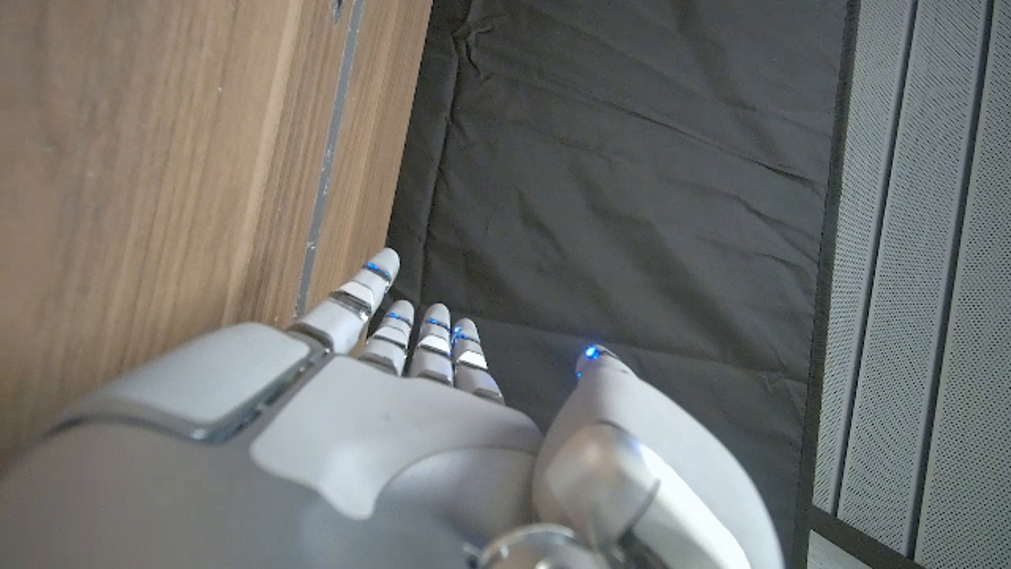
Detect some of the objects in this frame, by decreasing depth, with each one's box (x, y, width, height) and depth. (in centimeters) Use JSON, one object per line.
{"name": "grey perforated panel", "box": [814, 0, 97, 512], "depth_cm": 114.5}
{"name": "black fabric sheet", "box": [389, 0, 458, 558], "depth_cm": 61.7}

